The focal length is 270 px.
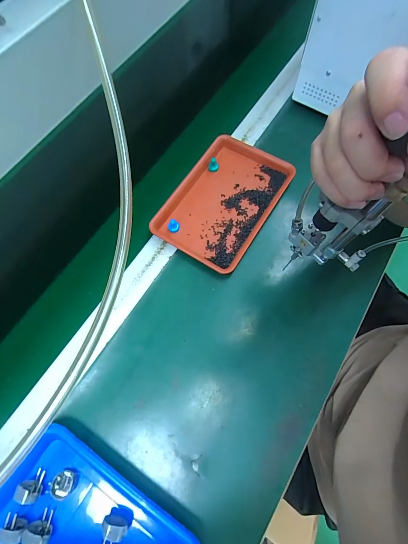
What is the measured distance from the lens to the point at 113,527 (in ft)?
1.011

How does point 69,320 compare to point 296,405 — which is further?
point 69,320

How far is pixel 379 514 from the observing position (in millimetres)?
207

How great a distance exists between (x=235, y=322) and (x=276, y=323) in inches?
2.45

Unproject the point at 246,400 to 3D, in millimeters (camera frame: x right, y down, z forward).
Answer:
(58, 174, 373)

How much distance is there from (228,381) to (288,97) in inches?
22.41

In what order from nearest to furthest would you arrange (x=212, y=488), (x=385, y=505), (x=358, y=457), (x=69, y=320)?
(x=385, y=505) → (x=358, y=457) → (x=212, y=488) → (x=69, y=320)

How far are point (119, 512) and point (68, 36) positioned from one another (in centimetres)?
47.2

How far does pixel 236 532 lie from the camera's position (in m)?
0.320

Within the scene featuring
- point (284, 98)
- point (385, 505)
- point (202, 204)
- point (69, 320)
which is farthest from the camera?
point (284, 98)

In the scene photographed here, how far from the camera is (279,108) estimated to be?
55.7 centimetres

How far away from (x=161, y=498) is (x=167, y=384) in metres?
0.131

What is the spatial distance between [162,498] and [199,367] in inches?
6.24

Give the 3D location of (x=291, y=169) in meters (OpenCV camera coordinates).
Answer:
(0.153, -0.178, 0.479)

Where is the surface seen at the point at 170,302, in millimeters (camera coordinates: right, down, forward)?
(-51, 47, 417)

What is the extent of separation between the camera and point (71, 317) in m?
0.431

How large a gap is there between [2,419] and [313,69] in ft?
2.434

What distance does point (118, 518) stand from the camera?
0.320 m

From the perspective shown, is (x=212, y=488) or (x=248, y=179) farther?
(x=248, y=179)

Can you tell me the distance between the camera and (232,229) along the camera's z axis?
459 mm

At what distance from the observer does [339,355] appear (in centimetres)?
38.5

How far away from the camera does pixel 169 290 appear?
0.422 metres

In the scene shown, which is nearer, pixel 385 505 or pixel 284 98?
pixel 385 505
